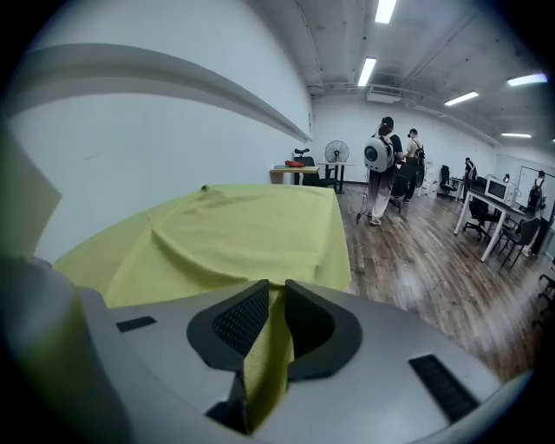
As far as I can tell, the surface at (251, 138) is 1.24 meters from the camera.
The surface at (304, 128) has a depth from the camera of 2.81 meters.
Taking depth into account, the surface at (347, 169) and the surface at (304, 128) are 2.19 meters apart.
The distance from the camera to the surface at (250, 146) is 1.25 meters.
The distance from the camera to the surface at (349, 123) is 3.49 meters.
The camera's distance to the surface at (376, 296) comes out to 0.73 meters.
